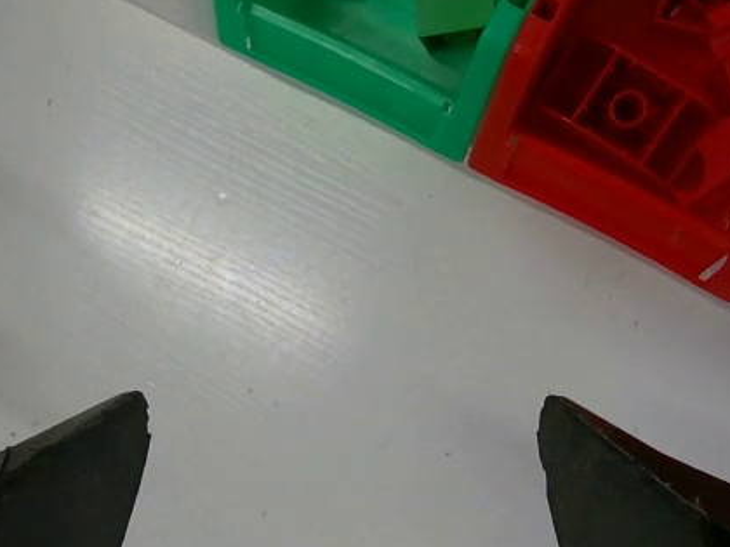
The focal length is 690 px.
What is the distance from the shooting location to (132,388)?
37.0 cm

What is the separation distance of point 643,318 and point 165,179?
24.2 centimetres

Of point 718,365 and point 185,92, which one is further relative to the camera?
point 185,92

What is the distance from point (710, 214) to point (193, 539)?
305 mm

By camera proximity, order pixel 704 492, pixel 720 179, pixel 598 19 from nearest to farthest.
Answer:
1. pixel 704 492
2. pixel 720 179
3. pixel 598 19

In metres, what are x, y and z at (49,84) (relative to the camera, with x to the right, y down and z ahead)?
(-0.165, -0.099, 0.364)

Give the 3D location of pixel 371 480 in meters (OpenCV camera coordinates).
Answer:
(0.003, 0.106, 0.343)

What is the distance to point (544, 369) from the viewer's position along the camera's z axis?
0.317 metres

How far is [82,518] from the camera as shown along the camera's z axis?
11.4 centimetres

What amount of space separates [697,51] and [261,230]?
0.675 ft

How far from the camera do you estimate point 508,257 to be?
316mm

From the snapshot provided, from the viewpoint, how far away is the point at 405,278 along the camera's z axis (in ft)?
1.079

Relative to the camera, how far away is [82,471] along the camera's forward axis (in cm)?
11.5

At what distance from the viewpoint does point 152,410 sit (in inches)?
14.52

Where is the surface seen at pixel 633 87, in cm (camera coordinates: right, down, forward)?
(10.1, -7.0, 26.1)

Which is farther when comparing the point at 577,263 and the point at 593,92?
the point at 577,263

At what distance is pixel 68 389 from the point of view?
38.0cm

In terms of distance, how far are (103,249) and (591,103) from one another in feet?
0.831

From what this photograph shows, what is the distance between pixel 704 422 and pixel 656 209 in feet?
0.362

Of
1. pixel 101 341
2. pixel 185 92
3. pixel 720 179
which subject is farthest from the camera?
pixel 101 341

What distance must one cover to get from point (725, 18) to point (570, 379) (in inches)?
6.24

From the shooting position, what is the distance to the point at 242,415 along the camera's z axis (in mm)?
356

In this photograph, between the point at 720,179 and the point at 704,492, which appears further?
the point at 720,179
